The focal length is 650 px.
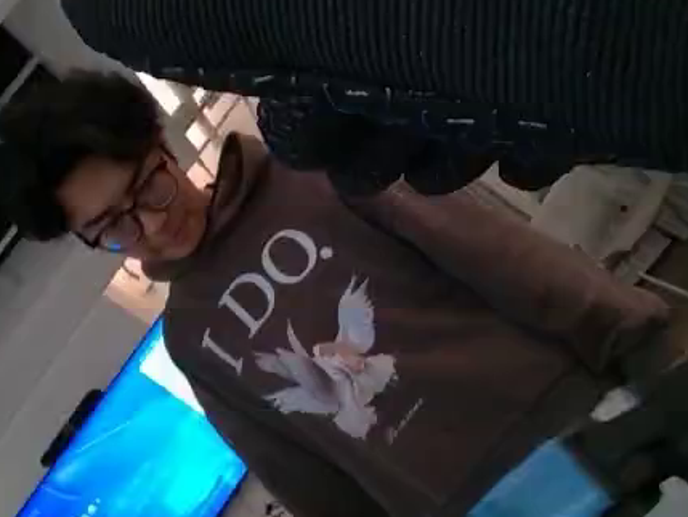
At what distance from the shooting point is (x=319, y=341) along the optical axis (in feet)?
2.19

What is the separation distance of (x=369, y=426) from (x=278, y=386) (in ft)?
0.35

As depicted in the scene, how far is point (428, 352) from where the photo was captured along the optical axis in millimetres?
650

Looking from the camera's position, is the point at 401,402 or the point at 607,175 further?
the point at 607,175

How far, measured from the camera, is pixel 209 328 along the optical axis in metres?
0.71

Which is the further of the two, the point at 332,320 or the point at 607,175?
the point at 607,175

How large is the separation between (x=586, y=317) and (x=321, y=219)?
284mm

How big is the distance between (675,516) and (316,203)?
48.8 cm

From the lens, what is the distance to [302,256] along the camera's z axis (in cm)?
68.1

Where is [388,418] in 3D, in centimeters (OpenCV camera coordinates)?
(4.6, 16.2, 65.6)

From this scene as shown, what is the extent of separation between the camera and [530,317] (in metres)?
0.64

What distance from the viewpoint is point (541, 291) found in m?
0.63

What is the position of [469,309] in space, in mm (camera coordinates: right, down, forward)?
(128, 52, 656)

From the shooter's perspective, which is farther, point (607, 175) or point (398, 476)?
point (607, 175)

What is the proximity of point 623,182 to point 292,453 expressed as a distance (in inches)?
123.39

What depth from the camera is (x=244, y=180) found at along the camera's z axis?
0.69 m

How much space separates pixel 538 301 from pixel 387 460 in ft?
0.73

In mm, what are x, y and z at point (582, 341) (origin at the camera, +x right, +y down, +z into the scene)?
(233, 80, 621)

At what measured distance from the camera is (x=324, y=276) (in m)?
0.67

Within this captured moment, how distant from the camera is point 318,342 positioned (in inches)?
26.29

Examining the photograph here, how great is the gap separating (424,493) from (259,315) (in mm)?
249
